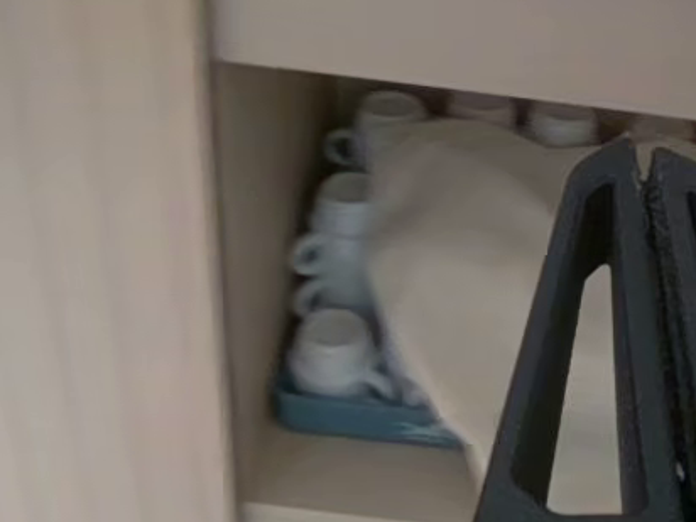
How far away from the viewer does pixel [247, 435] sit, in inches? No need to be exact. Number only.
35

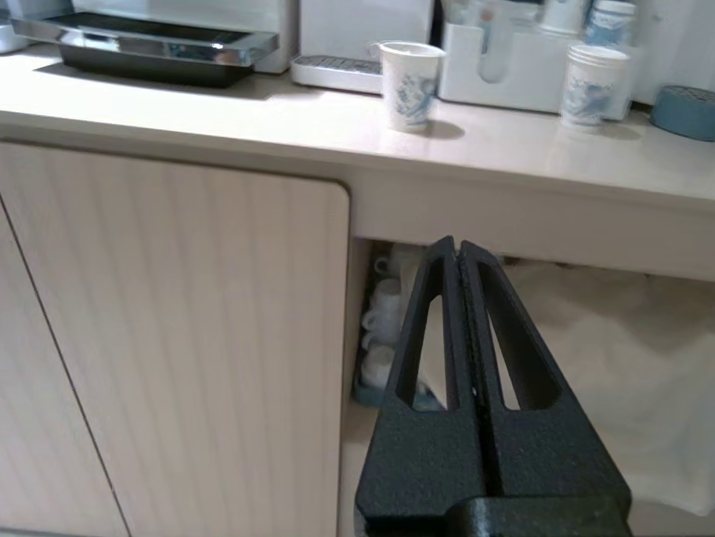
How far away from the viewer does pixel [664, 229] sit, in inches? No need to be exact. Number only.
21

